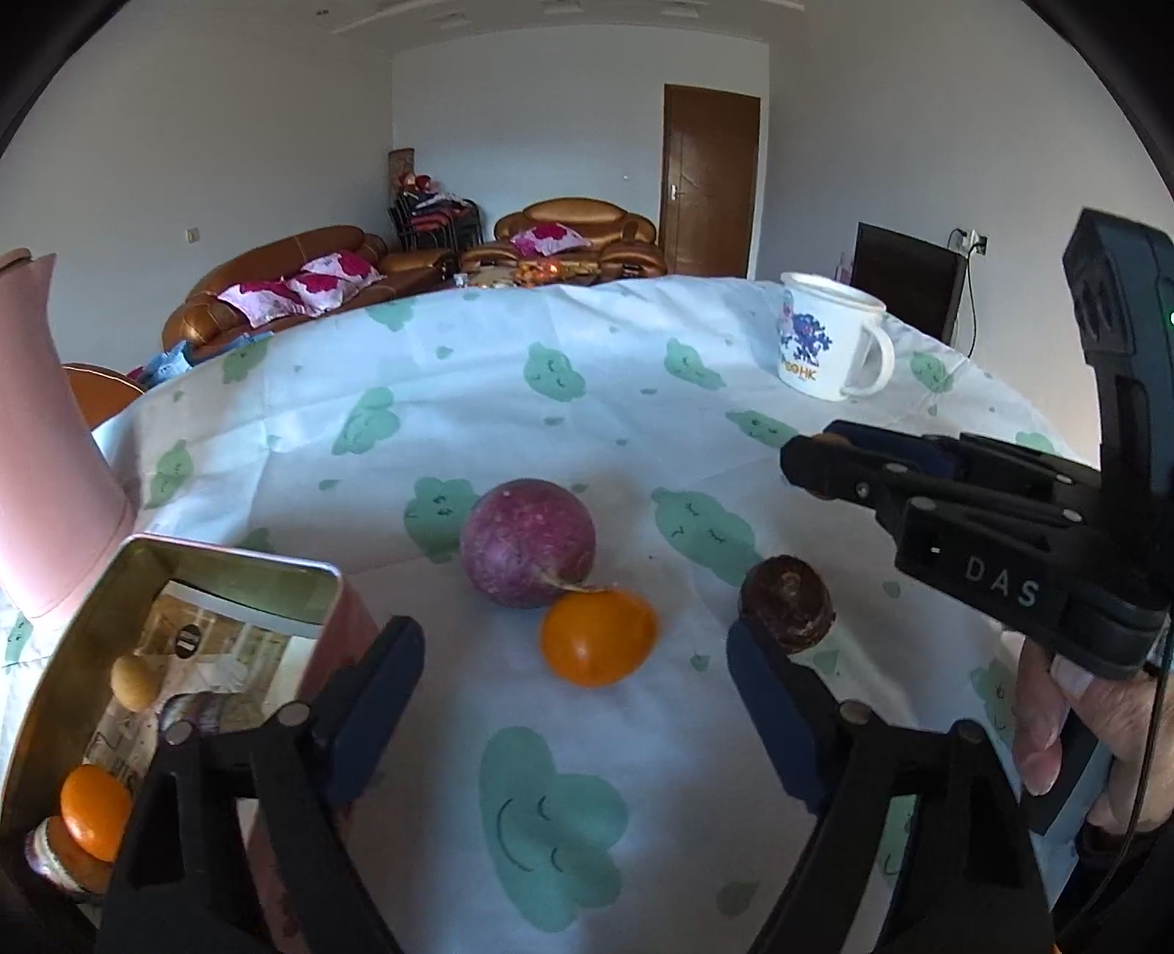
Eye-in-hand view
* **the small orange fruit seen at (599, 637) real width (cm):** 4.0
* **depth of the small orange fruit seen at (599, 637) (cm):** 14.0
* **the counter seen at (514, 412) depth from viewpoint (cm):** 30.6
